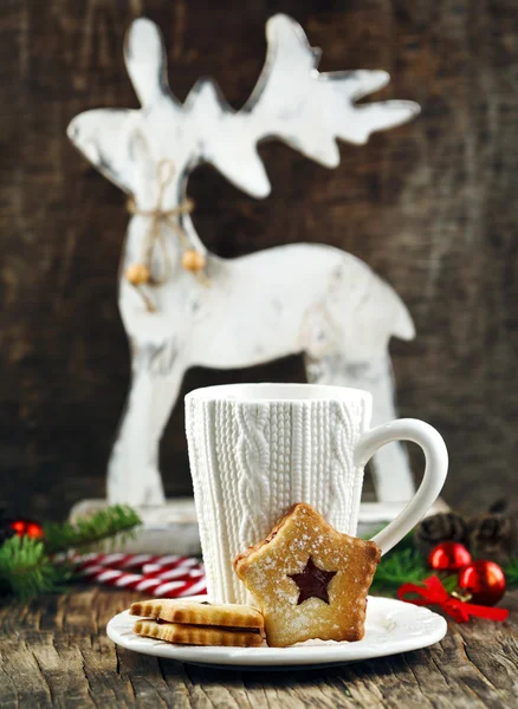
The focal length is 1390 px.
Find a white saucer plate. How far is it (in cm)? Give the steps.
Position in the image: (376, 641)
Opposite edges: (114, 641), (445, 631)
Size in pixels = √((445 − 114)² + (641 − 631)²) = 331 px
Real size ≈ 14.6 cm
Distance = focal length × real size / size in pixels = 1390 × 14.6 / 331 = 61.3 cm
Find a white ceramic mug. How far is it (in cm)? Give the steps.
Position in the image: (290, 464)
Opposite edges: (193, 483), (441, 438)
Size in pixels = √((441 − 193)² + (483 − 438)²) = 252 px
Real size ≈ 11.8 cm
Distance = focal length × real size / size in pixels = 1390 × 11.8 / 252 = 65.1 cm
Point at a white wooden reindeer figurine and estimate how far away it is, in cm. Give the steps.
Position in the image: (252, 285)
Opposite edges: (163, 498), (270, 23)
Size in pixels = √((270 − 163)² + (498 − 23)²) = 487 px
Real size ≈ 33.7 cm
Distance = focal length × real size / size in pixels = 1390 × 33.7 / 487 = 96.2 cm
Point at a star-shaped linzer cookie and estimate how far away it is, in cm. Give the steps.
Position in the image: (309, 579)
Opposite edges: (270, 533), (360, 638)
Size in pixels = √((360 − 270)² + (638 − 533)²) = 138 px
Real size ≈ 6.3 cm
Distance = focal length × real size / size in pixels = 1390 × 6.3 / 138 = 63.5 cm
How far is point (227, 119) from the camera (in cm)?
95.9
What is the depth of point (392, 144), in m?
1.015
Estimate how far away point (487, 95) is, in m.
1.018
